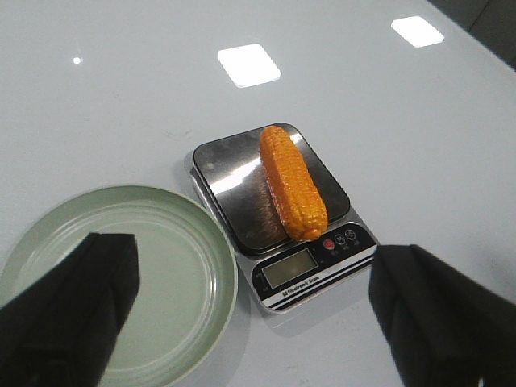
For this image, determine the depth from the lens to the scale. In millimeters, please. 381 mm
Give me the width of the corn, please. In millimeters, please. 43 mm
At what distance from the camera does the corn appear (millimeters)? 364 mm
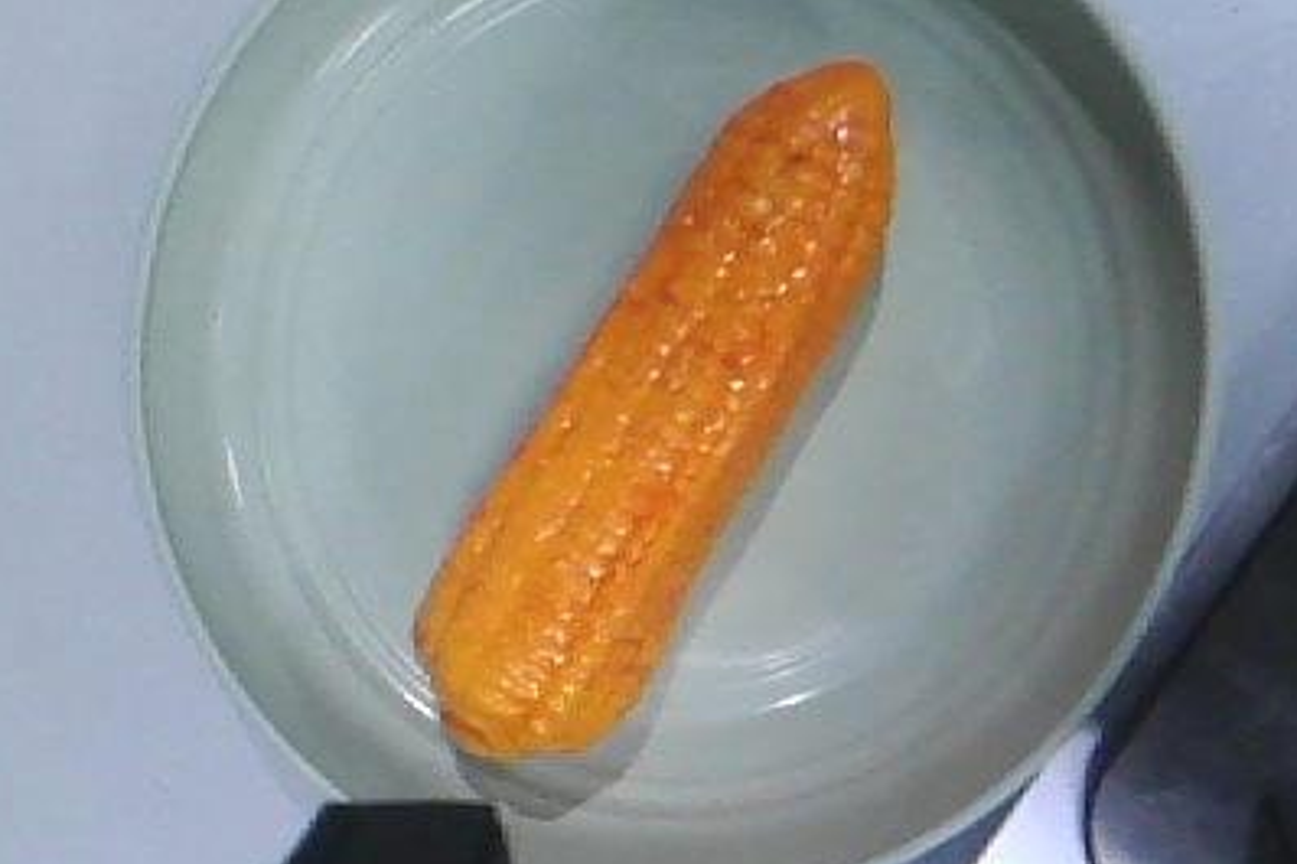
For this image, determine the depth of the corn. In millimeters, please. 270 mm
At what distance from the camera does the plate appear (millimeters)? 309 mm
